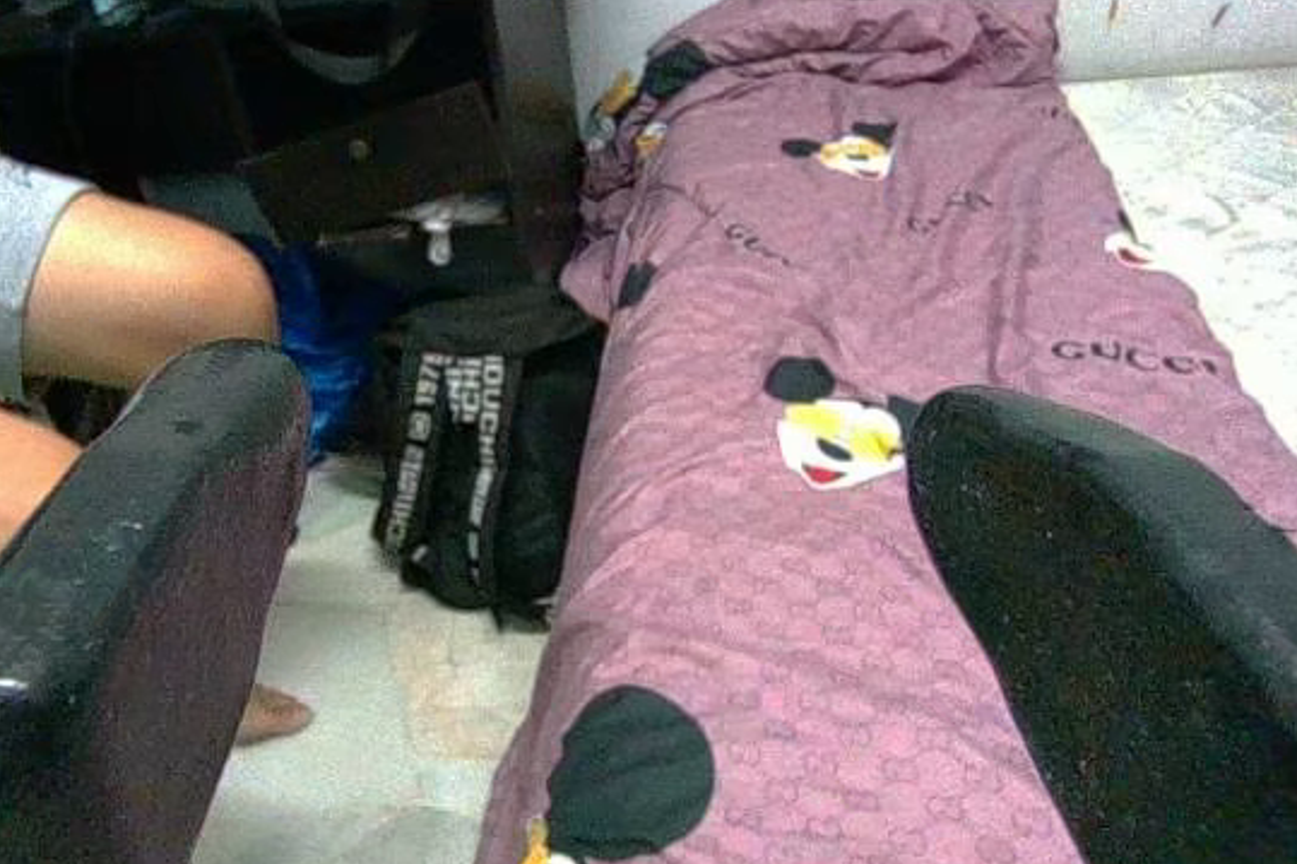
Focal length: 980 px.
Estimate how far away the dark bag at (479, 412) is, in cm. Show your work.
Actual span ~ 35.9 cm
Edge pixels: (445, 602), (501, 294)
Span in the image = sqrt((501 - 445)**2 + (602 - 294)**2) = 313 px
Distance from the camera = focal length * actual span / span in the image = 980 * 35.9 / 313 = 112.4 cm
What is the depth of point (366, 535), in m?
1.263
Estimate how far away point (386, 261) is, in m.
1.093
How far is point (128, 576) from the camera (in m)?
0.062
